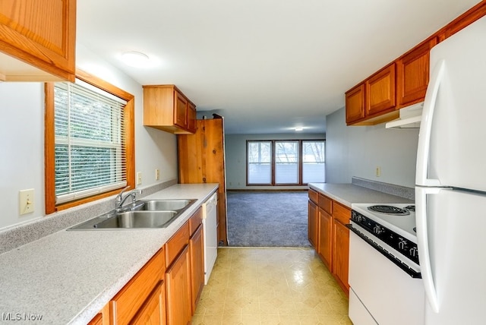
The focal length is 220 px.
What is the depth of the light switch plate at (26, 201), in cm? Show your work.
Edge pixels: (26, 189), (26, 214)
Physical span ≈ 12.0 cm
Apparent span = 214 - 189 = 25 px
Distance = focal length × physical span / apparent span = 220 × 12.0 / 25 = 105.6 cm
